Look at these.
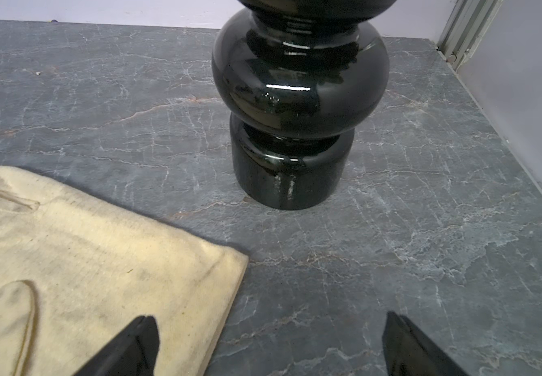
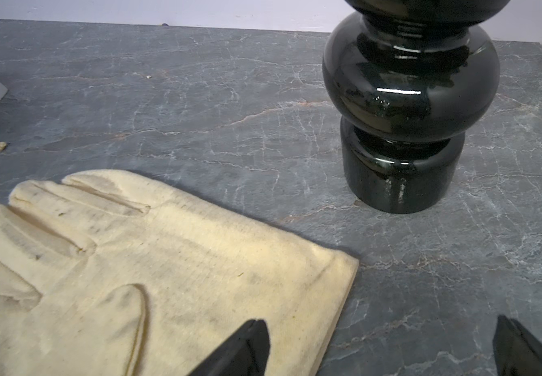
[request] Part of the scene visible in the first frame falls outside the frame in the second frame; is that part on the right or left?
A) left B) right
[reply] B
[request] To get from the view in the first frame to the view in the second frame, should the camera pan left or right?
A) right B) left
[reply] B
